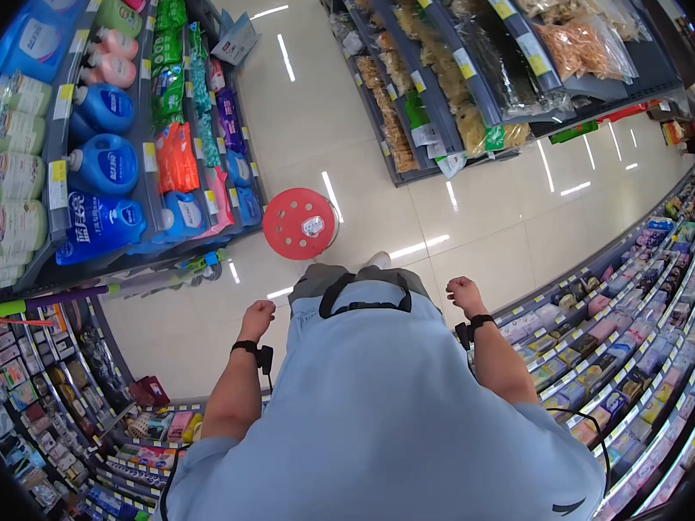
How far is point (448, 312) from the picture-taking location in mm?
1640

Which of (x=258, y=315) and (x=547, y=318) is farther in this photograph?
(x=547, y=318)

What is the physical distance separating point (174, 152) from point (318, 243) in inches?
27.68

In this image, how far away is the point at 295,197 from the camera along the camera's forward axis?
3.636 ft

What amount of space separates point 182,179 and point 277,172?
3.352ft

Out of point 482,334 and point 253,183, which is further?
point 253,183

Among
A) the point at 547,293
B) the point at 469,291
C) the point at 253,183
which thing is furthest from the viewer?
the point at 547,293

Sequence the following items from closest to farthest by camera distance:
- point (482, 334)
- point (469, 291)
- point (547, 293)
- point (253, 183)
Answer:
point (482, 334), point (469, 291), point (253, 183), point (547, 293)

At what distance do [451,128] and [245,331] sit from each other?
0.867m

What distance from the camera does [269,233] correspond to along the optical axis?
1108 millimetres

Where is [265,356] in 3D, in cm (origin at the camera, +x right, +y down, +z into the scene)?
(-19.8, 23.3, 59.6)

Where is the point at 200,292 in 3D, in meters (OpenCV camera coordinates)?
(-1.127, 0.253, 1.820)

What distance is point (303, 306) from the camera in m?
0.597

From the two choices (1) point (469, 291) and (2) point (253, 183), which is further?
(2) point (253, 183)

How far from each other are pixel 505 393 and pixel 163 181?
1015 millimetres

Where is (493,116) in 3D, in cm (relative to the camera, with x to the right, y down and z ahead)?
(35.1, -34.1, 50.1)

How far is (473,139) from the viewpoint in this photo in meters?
0.698

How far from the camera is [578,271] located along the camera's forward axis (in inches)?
60.22

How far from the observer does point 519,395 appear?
1.163 ft

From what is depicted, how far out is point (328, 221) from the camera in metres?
1.147

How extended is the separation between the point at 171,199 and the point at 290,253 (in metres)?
0.599

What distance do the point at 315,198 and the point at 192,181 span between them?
54.0 centimetres

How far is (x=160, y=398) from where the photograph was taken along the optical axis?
154.7 cm
